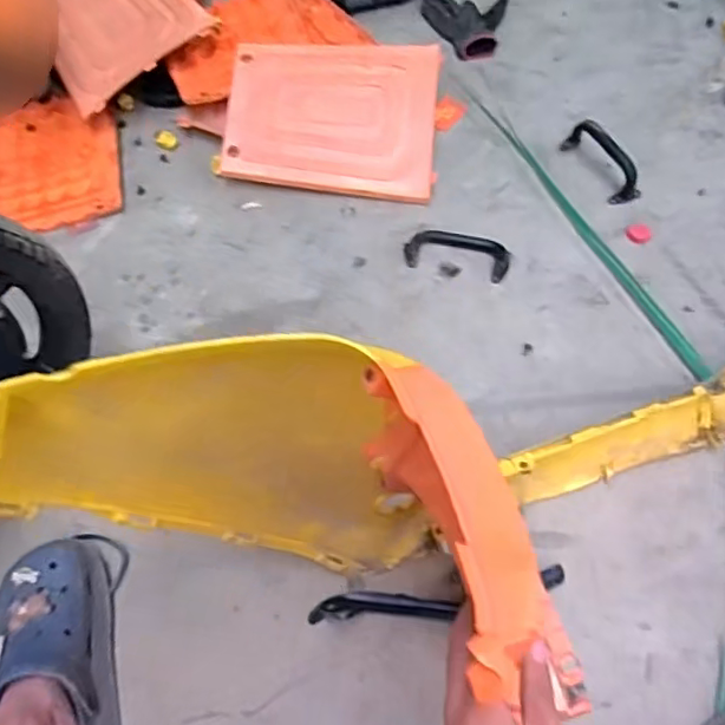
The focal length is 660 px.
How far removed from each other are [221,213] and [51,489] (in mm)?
616

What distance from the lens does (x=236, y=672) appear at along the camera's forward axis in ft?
2.31

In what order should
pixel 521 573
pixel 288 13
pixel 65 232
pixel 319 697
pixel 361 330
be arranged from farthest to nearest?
1. pixel 288 13
2. pixel 65 232
3. pixel 361 330
4. pixel 319 697
5. pixel 521 573

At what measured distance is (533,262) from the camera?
3.150 ft

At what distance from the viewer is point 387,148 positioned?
1035 mm

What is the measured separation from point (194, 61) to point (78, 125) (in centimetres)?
22.4

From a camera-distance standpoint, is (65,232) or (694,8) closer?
(65,232)

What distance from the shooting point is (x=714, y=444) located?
2.625ft

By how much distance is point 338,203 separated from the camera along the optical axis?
1032 mm

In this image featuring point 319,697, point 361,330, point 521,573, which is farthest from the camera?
point 361,330

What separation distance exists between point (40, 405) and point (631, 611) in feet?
2.07

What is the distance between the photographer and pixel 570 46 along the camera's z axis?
1189 millimetres

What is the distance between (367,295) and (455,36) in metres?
0.60

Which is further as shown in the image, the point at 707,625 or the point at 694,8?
the point at 694,8

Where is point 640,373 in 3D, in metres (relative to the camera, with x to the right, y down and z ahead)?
(0.363, 0.015, 0.865)

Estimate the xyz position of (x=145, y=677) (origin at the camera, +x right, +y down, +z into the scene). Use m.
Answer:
(-0.230, 0.334, 0.703)

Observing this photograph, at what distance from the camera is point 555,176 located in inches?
40.98

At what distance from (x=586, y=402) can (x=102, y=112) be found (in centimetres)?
90.3

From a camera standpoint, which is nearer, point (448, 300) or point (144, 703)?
point (144, 703)

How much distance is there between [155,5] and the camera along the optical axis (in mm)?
1123

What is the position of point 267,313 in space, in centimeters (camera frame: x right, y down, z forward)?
(-13.5, -7.0, 94.2)

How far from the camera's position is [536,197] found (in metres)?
1.02

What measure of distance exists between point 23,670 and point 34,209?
69.1cm
